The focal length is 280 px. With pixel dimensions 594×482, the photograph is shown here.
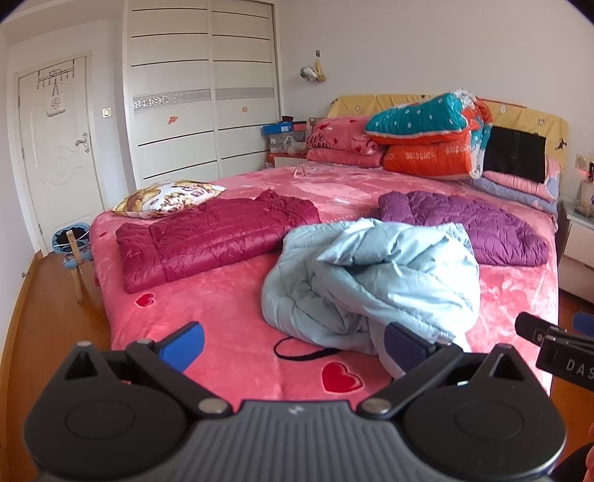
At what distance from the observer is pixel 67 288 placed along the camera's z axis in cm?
139.9

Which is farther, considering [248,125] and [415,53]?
[248,125]

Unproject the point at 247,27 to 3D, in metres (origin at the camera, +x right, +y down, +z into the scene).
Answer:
(-0.480, -2.350, 2.019)

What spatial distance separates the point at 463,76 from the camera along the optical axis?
1.282 metres

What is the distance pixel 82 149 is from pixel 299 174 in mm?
2098

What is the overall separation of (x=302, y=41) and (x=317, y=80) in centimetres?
50.0

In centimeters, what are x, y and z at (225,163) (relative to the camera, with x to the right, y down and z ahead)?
(-67.7, -94.0, 249.9)

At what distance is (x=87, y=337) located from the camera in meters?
1.021

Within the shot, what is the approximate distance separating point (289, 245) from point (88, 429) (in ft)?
1.708

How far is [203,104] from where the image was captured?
211.9cm

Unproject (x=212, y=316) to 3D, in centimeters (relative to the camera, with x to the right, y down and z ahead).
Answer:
(-13.8, 9.3, 43.9)

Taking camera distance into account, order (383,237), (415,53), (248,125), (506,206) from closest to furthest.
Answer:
(383,237) → (506,206) → (415,53) → (248,125)

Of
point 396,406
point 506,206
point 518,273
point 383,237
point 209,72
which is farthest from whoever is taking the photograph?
point 209,72

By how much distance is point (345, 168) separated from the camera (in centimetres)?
164.4

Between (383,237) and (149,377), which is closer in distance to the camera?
(149,377)

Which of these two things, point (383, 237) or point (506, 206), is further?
point (506, 206)

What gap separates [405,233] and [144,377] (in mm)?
262

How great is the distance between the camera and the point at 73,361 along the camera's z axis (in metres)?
0.067

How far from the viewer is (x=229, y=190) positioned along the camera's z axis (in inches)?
50.32

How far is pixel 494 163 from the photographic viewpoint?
1070mm

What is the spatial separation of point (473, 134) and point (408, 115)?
14.27 inches

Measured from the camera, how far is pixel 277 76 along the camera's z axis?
97.51 inches

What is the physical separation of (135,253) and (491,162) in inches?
59.86
